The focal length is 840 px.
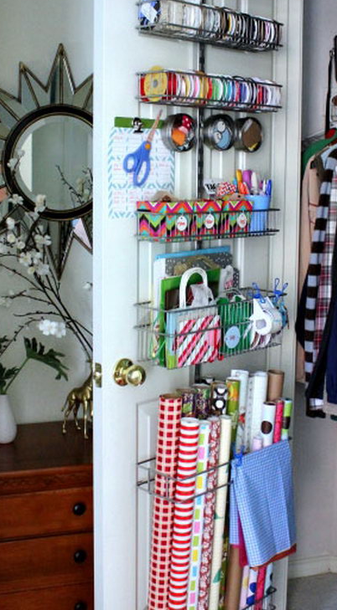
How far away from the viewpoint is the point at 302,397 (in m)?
3.04

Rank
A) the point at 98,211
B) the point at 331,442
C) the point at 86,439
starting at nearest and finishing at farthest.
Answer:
the point at 98,211 < the point at 86,439 < the point at 331,442

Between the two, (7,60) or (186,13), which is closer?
(186,13)

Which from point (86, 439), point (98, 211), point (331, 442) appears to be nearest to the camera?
point (98, 211)

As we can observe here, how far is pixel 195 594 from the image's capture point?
229cm

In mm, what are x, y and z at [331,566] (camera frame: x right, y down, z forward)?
(617, 990, 3205)

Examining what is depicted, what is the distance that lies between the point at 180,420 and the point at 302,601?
3.77ft

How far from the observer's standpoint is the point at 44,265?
263 cm

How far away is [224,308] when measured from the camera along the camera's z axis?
229 centimetres

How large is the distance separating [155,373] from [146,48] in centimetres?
86

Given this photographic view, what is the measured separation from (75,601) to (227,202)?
1.24 meters

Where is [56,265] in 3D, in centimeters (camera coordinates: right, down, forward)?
(-37, -13, 275)

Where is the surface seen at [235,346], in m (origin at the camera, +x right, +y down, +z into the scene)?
(0.19, 0.11, 2.34)

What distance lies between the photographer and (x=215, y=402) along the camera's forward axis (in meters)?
2.37

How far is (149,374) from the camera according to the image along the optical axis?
90.3 inches

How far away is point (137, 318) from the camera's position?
221cm

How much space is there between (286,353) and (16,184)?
3.32 feet

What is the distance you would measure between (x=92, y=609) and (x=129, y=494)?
0.47m

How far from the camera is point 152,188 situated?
2213mm

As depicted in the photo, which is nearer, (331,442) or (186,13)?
(186,13)

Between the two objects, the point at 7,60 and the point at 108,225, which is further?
the point at 7,60

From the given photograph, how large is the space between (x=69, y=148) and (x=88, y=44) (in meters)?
0.35

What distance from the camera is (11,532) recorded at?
236 centimetres
